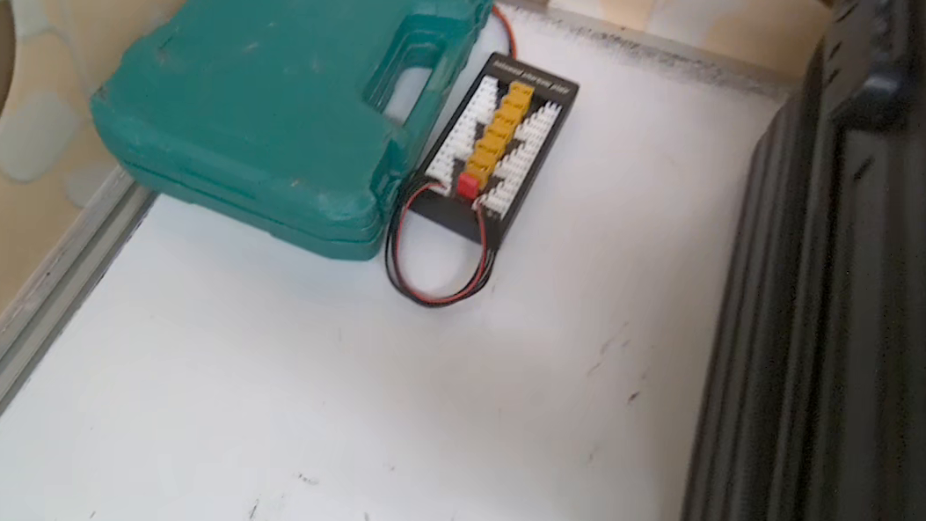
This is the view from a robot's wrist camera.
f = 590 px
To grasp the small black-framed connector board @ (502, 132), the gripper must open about 2.6 in.
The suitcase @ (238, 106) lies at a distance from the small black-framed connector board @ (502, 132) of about 6.4 in.
